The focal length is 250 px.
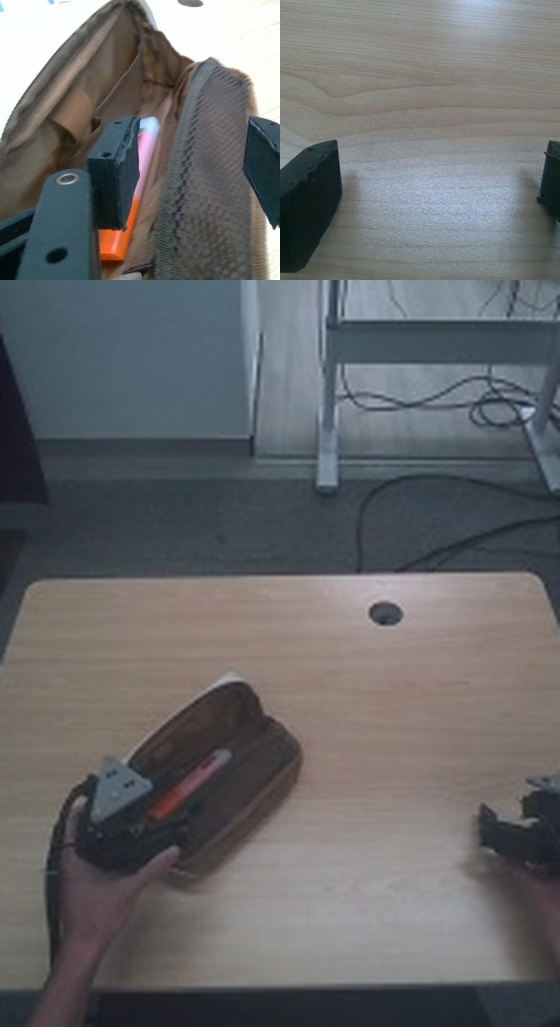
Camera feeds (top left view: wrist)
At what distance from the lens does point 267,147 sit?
8.3 cm

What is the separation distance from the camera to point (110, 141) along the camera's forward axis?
0.09 meters

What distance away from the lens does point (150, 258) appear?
0.400ft

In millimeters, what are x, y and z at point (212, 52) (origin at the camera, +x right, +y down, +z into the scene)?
(101, -122, 337)

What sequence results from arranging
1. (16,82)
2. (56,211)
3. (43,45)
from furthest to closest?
(43,45), (16,82), (56,211)

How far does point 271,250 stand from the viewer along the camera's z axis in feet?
0.53

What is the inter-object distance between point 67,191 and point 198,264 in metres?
0.08

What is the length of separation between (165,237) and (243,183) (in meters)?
0.06

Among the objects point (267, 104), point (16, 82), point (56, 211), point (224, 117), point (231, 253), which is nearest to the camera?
point (56, 211)

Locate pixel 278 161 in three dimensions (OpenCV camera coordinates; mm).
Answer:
(44, 7, 75)

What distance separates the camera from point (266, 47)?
34.5 centimetres

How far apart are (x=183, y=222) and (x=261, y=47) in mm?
322

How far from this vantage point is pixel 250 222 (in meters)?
0.13

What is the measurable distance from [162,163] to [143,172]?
17 millimetres

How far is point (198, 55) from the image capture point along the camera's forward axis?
1.086ft

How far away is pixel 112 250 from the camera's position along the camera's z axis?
147 millimetres

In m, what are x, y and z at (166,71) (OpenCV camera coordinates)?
(0.027, -0.069, 0.255)

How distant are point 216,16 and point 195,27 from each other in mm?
60

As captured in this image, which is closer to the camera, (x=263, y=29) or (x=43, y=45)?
(x=43, y=45)

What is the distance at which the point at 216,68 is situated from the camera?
0.21 m

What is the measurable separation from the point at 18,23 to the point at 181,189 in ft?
1.26

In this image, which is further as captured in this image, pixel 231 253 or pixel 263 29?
pixel 263 29

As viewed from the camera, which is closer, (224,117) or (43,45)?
(224,117)
